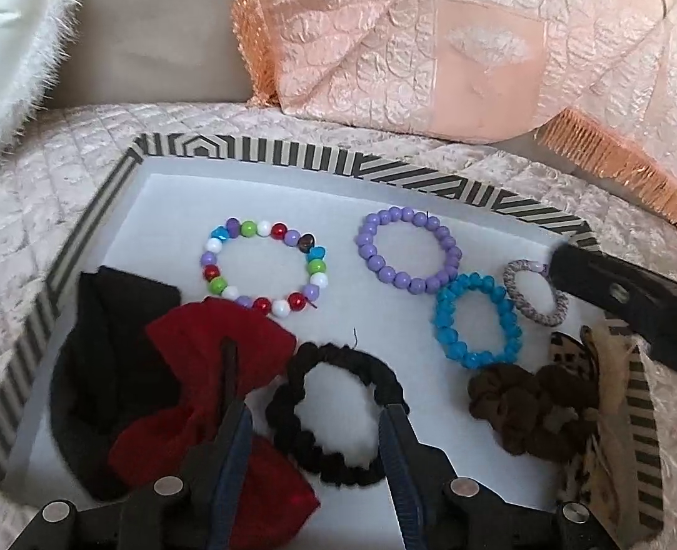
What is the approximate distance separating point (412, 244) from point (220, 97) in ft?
0.876

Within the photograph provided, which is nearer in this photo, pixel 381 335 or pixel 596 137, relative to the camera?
pixel 381 335

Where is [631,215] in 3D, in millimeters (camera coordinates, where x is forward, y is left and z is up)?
(365, -353, 85)

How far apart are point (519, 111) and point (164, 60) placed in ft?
1.153

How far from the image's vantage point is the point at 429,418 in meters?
0.174

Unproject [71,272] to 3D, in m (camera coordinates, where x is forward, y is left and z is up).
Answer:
(0.165, 0.136, 0.006)

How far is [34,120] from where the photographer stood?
29.9cm

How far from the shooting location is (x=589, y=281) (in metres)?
0.121

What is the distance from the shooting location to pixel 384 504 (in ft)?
0.476

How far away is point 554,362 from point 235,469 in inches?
7.69

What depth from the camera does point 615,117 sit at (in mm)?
296

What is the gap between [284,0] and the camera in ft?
0.823

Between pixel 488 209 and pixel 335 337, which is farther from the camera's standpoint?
pixel 488 209

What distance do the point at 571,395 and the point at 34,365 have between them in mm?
271

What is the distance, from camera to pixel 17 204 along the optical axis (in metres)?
0.220

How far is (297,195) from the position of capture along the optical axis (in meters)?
0.251

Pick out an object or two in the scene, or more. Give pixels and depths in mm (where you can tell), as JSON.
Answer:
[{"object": "peach fringed throw", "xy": [475, 28], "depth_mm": 274}, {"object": "purple bead bracelet", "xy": [409, 250]}, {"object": "red bow", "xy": [206, 378], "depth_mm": 137}, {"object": "black scrunchie", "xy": [337, 412], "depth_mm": 168}, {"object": "blue bead bracelet", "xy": [476, 320]}, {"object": "striped-rim tray", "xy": [319, 156], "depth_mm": 238}]
